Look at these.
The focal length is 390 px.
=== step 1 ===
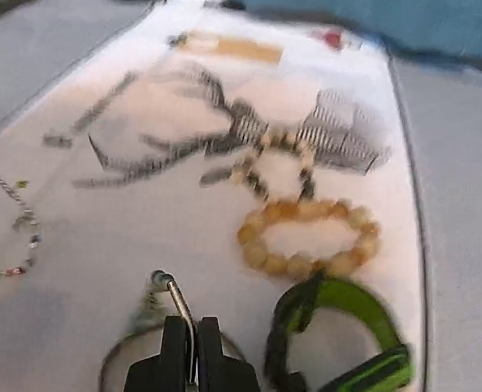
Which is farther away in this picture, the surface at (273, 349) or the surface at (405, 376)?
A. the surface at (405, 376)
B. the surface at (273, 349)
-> B. the surface at (273, 349)
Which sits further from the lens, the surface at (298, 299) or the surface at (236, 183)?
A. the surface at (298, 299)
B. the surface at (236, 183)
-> B. the surface at (236, 183)
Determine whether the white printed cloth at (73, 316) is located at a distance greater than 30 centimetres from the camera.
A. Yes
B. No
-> B. No
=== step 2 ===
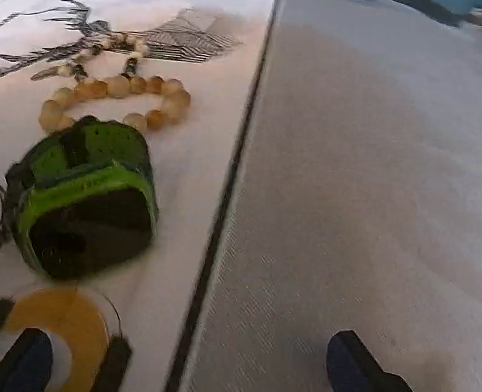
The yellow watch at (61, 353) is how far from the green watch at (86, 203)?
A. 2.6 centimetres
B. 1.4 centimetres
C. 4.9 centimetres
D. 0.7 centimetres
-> C. 4.9 centimetres
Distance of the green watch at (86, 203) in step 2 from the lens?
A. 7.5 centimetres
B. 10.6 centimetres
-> B. 10.6 centimetres
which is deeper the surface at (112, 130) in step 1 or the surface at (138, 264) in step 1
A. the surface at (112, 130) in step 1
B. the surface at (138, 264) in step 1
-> A. the surface at (112, 130) in step 1
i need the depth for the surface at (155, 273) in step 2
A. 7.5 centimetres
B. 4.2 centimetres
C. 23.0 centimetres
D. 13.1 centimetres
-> D. 13.1 centimetres
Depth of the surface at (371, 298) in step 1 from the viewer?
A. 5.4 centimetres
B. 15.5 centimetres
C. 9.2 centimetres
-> B. 15.5 centimetres
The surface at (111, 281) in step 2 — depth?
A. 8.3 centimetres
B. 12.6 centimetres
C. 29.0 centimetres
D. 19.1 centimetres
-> B. 12.6 centimetres
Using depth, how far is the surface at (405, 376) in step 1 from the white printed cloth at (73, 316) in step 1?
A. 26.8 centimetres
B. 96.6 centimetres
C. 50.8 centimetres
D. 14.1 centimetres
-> D. 14.1 centimetres
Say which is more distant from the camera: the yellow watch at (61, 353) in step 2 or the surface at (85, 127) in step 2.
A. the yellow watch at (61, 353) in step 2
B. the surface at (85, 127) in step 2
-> B. the surface at (85, 127) in step 2
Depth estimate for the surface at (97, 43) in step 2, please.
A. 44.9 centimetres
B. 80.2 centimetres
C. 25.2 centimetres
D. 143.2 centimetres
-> C. 25.2 centimetres
